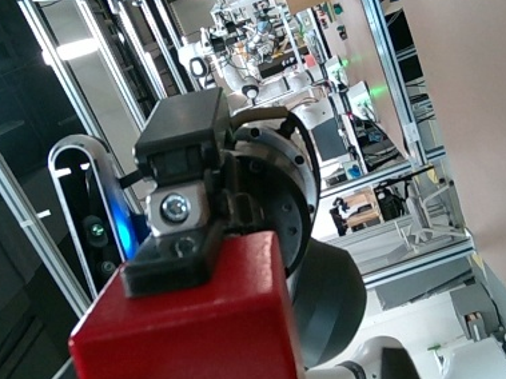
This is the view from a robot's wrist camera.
The horizontal offset in the image from the tool tip to the block @ (194, 374) is 0.4 inches to the left.
The camera sees the block @ (194, 374) at a depth of 5.0 inches.
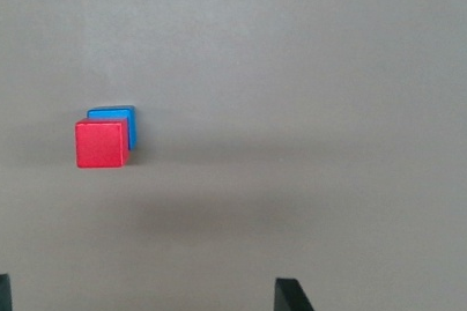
The horizontal offset in the image from the tool tip to the red block @ (102, 142) is 2.5 inches to the left.
The camera sees the blue block @ (117, 113) at a depth of 20.3 inches.
